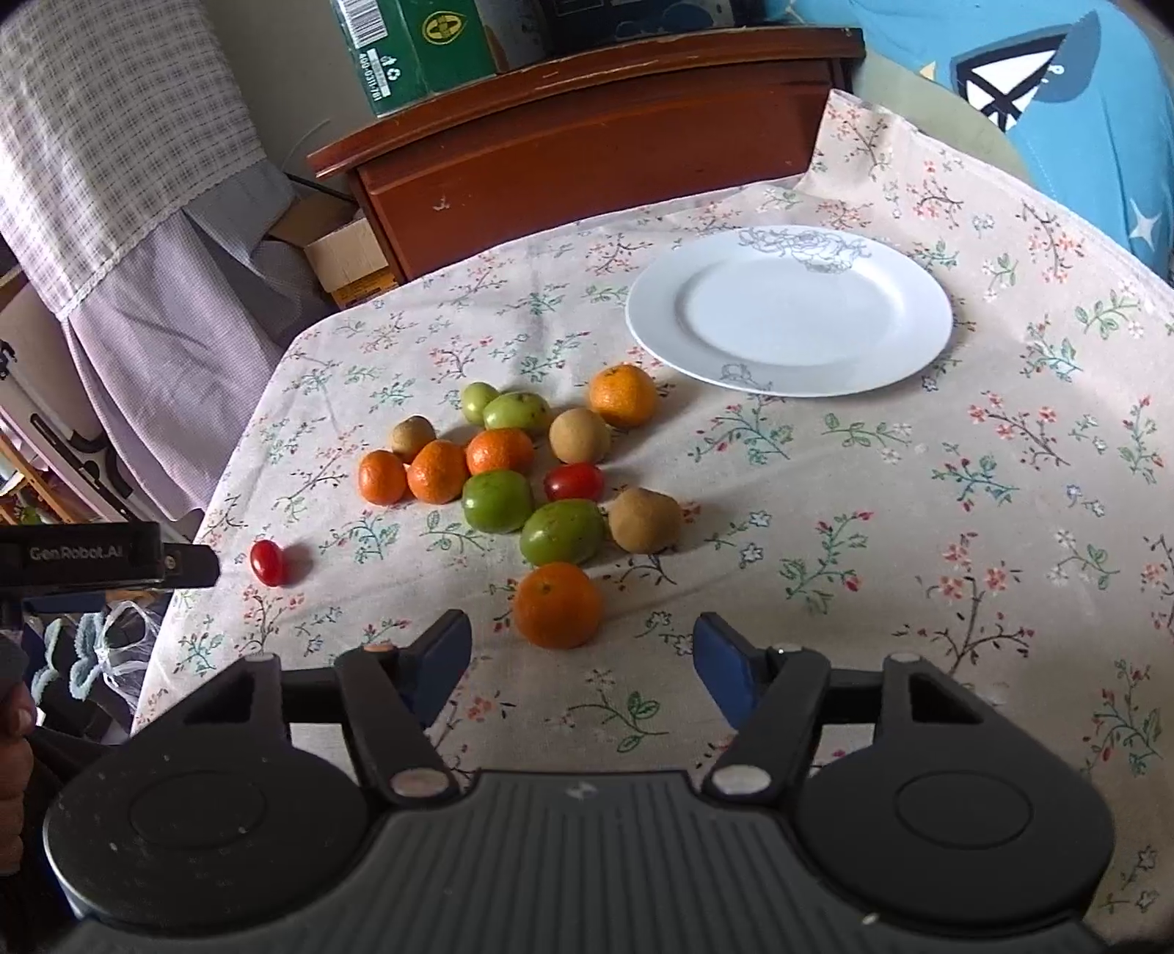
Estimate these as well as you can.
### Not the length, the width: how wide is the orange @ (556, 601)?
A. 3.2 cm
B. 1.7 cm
A. 3.2 cm

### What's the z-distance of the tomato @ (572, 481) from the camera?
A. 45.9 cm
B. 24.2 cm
B. 24.2 cm

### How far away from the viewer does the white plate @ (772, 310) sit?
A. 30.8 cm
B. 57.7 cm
A. 30.8 cm

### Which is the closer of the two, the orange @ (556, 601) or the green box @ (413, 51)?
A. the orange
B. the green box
A. the orange

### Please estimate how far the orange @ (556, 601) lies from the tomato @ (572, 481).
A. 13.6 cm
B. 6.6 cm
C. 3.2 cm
B. 6.6 cm

